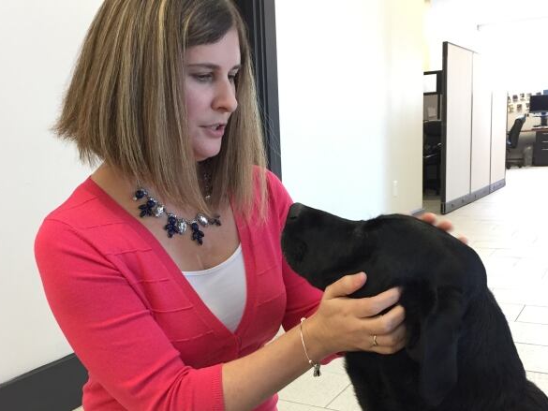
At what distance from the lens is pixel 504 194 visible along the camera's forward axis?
764 centimetres

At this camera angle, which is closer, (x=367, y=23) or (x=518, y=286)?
(x=518, y=286)

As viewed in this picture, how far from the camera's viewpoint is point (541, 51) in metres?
12.2

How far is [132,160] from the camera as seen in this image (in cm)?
95

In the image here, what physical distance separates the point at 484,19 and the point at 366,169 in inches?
349

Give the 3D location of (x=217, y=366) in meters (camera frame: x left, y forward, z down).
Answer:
(0.09, 0.90, 0.27)

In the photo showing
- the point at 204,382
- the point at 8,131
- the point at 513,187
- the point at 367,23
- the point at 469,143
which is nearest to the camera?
the point at 204,382

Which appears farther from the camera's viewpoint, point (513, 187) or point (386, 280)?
point (513, 187)

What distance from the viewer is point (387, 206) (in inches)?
190

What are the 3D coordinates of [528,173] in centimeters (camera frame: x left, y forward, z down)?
(-496, 1074, -62)

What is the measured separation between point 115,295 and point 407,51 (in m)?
4.83

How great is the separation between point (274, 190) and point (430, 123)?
21.4 ft

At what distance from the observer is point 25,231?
189 centimetres

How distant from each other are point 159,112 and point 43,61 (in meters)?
1.22

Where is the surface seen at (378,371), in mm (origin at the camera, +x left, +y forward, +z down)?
(-185, 966, 292)

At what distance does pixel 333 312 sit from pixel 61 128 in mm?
609

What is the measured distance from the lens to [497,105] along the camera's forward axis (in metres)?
7.88

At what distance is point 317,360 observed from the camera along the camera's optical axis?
2.82 ft

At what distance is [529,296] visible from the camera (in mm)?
3215

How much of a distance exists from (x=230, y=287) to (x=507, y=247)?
152 inches

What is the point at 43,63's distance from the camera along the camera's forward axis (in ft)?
6.28

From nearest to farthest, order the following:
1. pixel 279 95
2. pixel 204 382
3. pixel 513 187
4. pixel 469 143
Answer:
1. pixel 204 382
2. pixel 279 95
3. pixel 469 143
4. pixel 513 187

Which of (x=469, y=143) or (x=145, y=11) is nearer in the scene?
(x=145, y=11)
